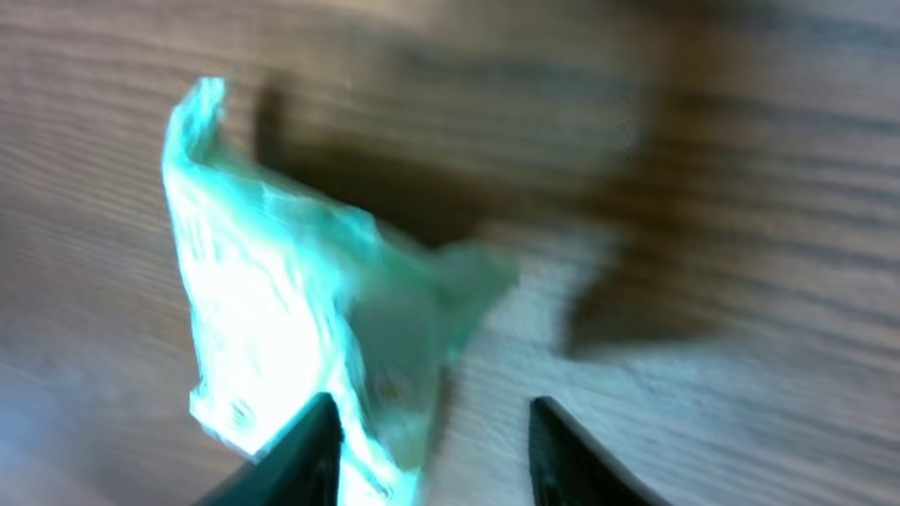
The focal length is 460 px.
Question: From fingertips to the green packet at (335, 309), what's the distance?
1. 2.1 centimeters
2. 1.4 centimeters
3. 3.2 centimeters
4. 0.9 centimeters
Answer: 3

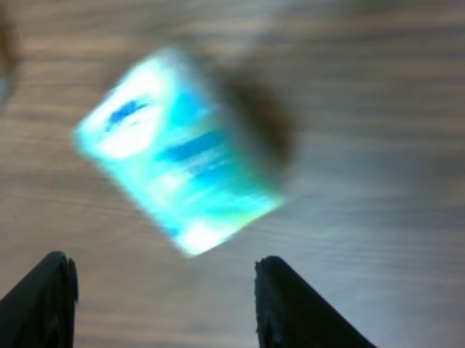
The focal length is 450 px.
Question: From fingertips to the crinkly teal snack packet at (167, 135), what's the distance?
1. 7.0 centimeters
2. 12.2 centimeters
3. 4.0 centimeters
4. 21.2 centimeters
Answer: 1

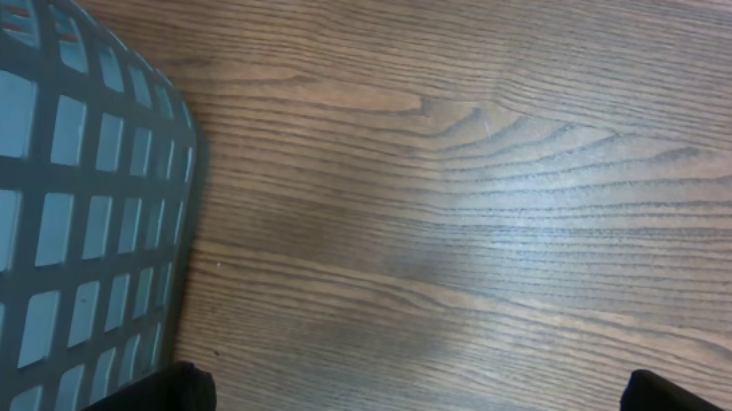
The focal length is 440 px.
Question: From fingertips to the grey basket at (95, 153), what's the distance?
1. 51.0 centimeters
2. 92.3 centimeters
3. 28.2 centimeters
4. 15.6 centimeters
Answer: 4

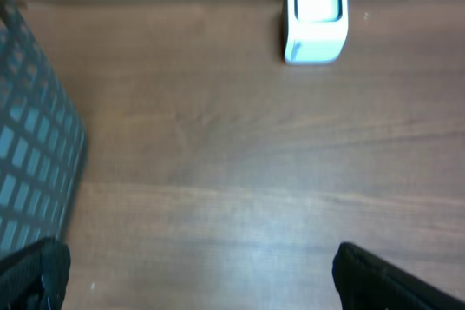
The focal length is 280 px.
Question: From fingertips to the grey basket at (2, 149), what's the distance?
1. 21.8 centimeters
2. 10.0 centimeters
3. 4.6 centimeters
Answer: 1

